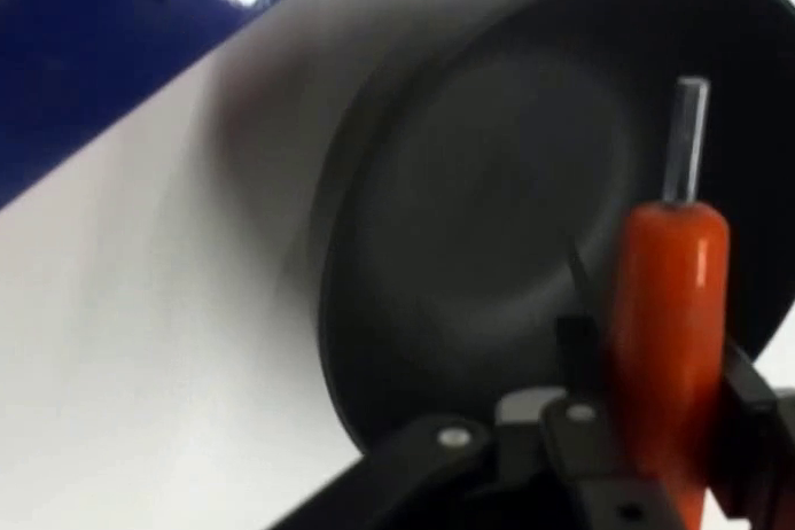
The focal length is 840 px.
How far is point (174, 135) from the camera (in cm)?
23.6
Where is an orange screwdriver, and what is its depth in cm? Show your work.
Position in the image: (667, 333)
Endpoints: (614, 301), (725, 312)
Apparent size = √((725 − 614)² + (312 − 301)²) = 112 px
Actual size ≈ 1.8 cm
Distance from the camera = focal length × actual size / apparent size = 840 × 1.8 / 112 = 13.5 cm
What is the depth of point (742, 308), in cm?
31.3
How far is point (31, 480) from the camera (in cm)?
26.3
